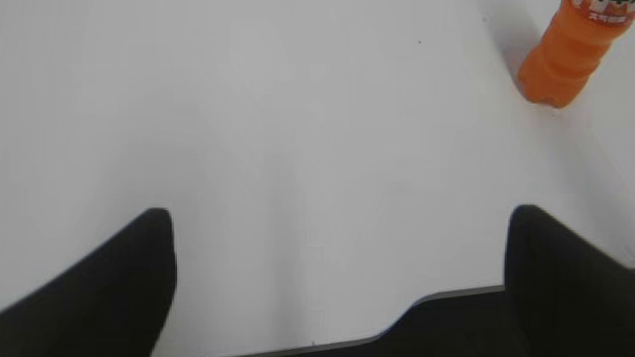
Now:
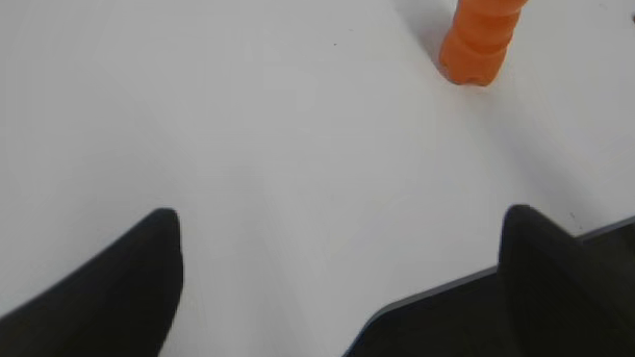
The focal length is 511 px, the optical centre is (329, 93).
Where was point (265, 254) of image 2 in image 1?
[326, 222]
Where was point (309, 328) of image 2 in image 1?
[356, 296]
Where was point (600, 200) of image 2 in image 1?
out of view
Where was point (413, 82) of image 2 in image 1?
[488, 92]
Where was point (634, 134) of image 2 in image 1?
out of view
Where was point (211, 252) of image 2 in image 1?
[279, 209]
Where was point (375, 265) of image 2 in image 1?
[424, 255]
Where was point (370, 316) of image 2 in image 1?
[412, 303]
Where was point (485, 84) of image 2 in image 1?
[559, 107]
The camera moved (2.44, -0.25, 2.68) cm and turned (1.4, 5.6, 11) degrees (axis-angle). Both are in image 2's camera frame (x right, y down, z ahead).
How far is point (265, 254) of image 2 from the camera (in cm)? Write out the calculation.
In image 1: (326, 222)
Lens distortion: small
Corrected for the turn = (326, 222) rotated by (-1.4, -5.6, -11) degrees = (302, 239)
Disparity in x = 302 - 265 = 37 px
Pixels from centre = 302 - 329 = -27 px
Depth = (focal length × move right - pixels from centre × move ahead) / disparity = (511 × 2.44 - (-27) × 2.68) / 37 = (1246.84 - (-72.36)) / 37 = 1319.2 / 37 = 35.7 cm
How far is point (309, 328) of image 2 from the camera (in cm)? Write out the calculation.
In image 1: (356, 296)
Lens distortion: small
Corrected for the turn = (356, 296) rotated by (-1.4, -5.6, -11) degrees = (346, 305)
Disparity in x = 346 - 309 = 37 px
Pixels from centre = 346 - 329 = 17 px
Depth = (focal length × move right - pixels from centre × move ahead) / disparity = (511 × 2.44 - 17 × 2.68) / 37 = (1246.84 - 45.56) / 37 = 1201.28 / 37 = 32.5 cm
